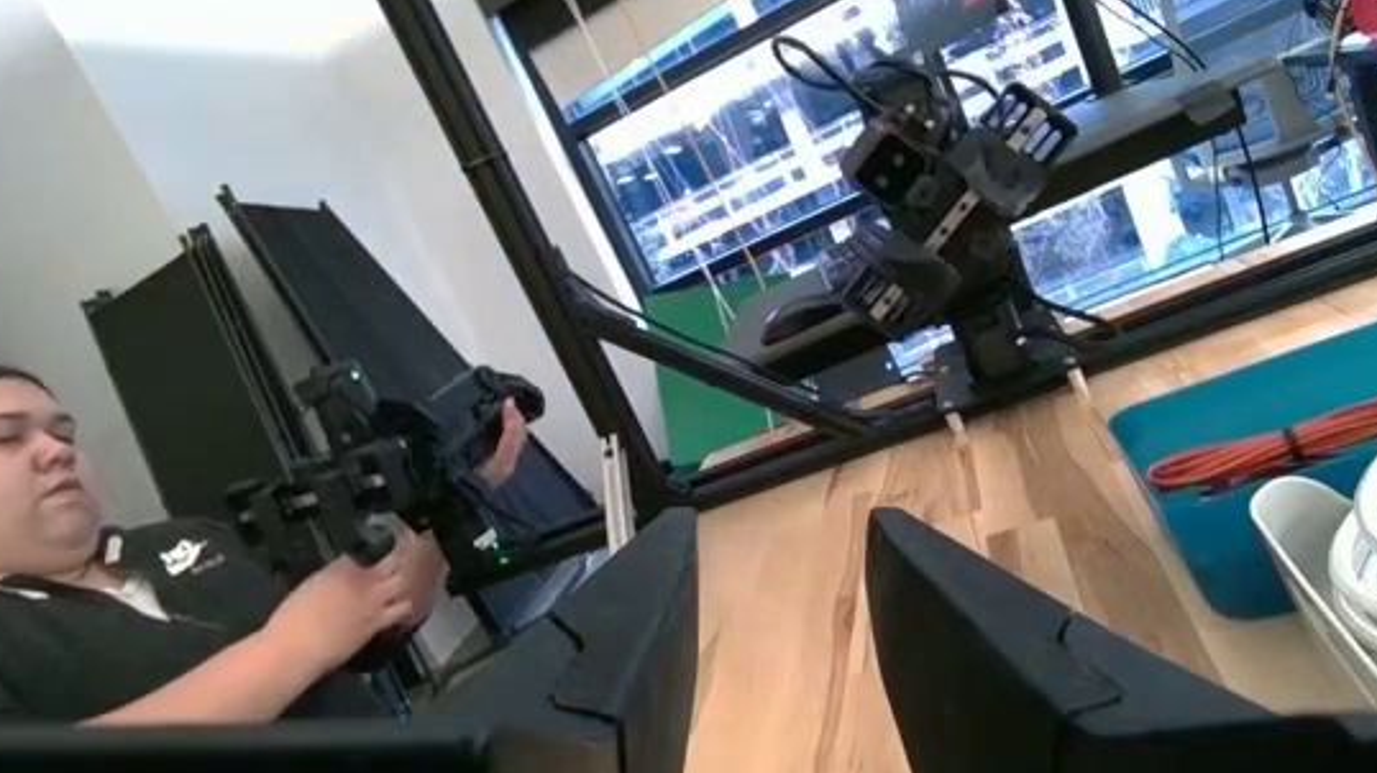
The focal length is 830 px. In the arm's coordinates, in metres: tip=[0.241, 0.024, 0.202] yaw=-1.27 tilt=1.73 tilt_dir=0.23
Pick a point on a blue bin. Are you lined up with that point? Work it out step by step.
Blue bin: at (1355, 367)
Spot straight below the gripper: below the picture
Error right in the picture ≈ 0.278 m
Error up in the picture ≈ 0.314 m
Picture right, in the arm's axes = (cos(yaw), sin(yaw)) = (cos(-1.27), sin(-1.27)) = (0.296, -0.955)
Picture up, in the arm's axes = (-sin(yaw), cos(yaw)) = (0.955, 0.296)
Move = error right * picture right + error up * picture up = 0.278 * (0.296, -0.955) + 0.314 * (0.955, 0.296) = (0.382, -0.173) m
Goal = tip + move = (0.241, 0.024) + (0.382, -0.173) = (0.623, -0.149) m
Length of the move = sqrt(0.382^2 + (-0.173)^2) = 0.419 m
Lined up (within 0.02 m)? 0.419 >= 0.02, so no
